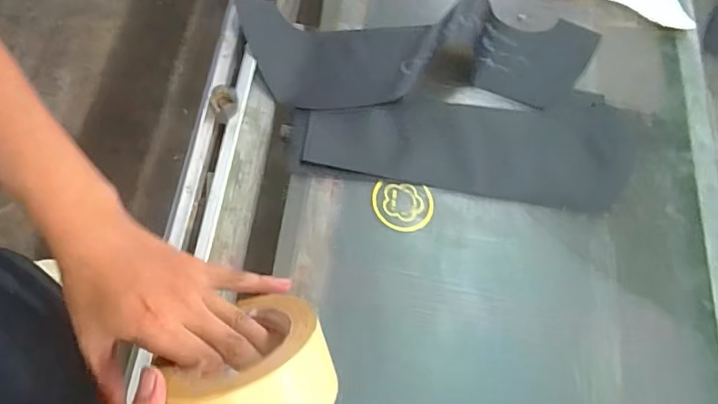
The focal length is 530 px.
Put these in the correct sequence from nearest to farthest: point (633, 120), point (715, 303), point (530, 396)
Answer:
point (530, 396)
point (715, 303)
point (633, 120)

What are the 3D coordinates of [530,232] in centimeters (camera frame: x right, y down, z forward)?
(21.9, 3.8, 71.5)

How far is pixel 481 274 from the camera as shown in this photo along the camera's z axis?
0.68m

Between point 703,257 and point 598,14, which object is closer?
point 703,257

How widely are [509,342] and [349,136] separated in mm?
337

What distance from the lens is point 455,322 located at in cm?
66.5

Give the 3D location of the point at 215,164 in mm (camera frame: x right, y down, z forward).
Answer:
(-185, -49, 668)

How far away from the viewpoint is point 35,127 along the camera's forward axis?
341 mm

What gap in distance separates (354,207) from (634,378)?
0.38m

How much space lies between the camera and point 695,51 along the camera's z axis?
2.766 ft

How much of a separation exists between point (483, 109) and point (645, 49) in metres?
0.28

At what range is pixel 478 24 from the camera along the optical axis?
765 mm

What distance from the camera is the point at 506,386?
655 millimetres

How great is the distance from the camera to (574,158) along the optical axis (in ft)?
2.51

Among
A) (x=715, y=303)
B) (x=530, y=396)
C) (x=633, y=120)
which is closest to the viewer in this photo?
(x=530, y=396)

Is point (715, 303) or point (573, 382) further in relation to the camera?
point (715, 303)

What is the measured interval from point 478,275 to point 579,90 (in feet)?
1.08

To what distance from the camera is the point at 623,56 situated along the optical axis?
32.76 inches

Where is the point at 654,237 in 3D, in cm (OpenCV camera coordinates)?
(38.5, 4.6, 74.3)

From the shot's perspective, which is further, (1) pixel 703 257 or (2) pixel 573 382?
(1) pixel 703 257

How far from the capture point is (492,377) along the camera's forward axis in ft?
2.15

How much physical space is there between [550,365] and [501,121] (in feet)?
1.07

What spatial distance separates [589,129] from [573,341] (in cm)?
30.5
